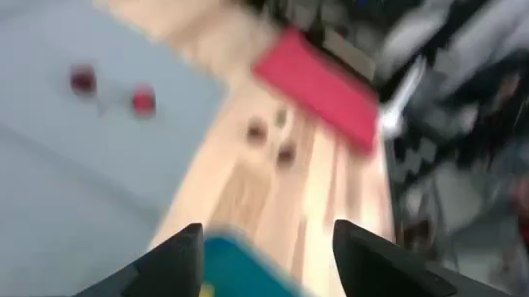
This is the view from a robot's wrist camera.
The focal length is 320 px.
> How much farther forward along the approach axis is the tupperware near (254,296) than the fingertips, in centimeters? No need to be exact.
8 centimeters
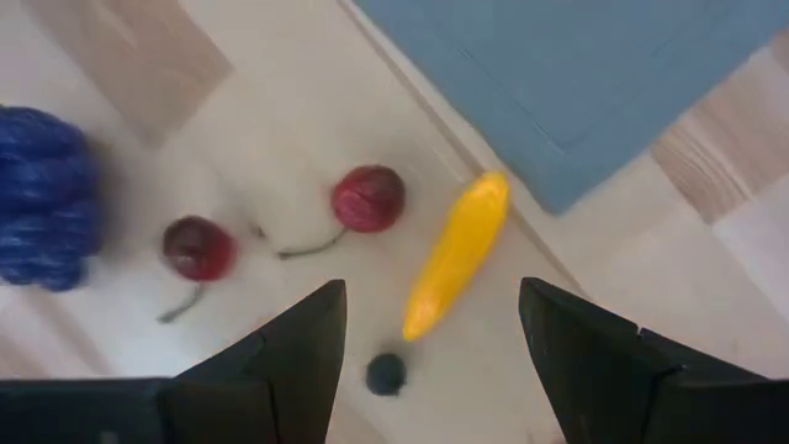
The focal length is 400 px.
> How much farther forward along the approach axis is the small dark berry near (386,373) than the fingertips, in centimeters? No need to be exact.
2 centimeters
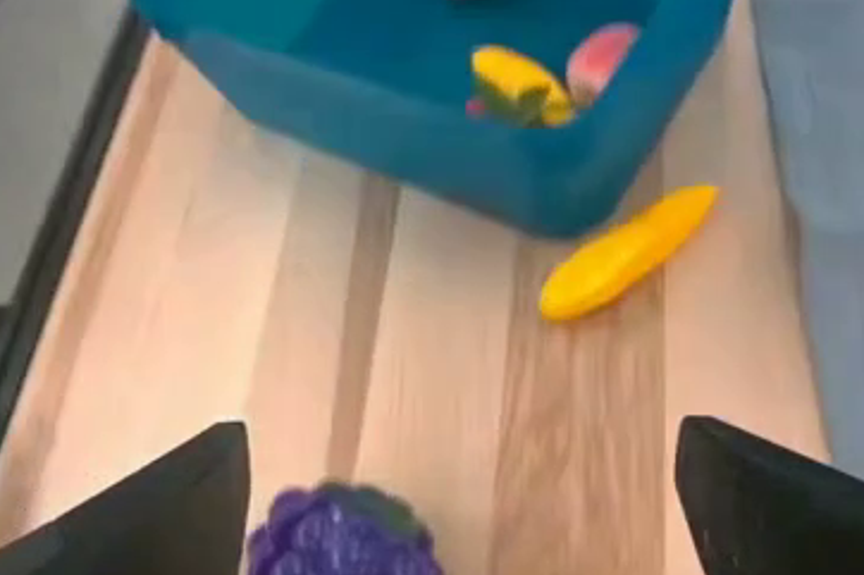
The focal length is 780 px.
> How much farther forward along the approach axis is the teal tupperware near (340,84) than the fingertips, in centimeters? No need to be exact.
14 centimeters
